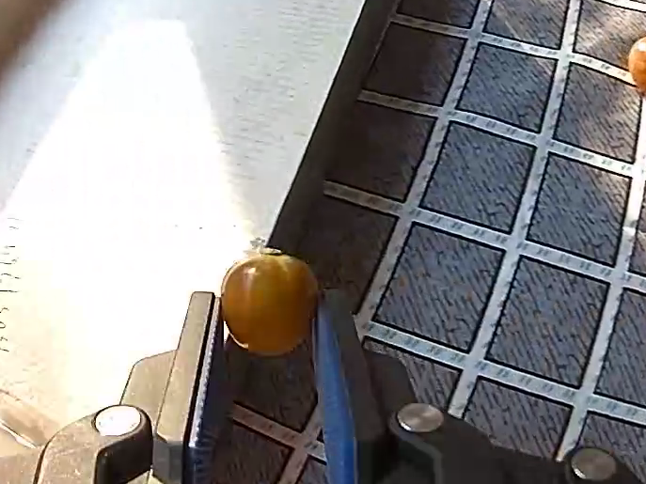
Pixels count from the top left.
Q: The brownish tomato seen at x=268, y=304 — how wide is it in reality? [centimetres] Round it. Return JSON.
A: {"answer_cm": 2}
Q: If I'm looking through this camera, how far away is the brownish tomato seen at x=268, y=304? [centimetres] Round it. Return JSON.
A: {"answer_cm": 11}
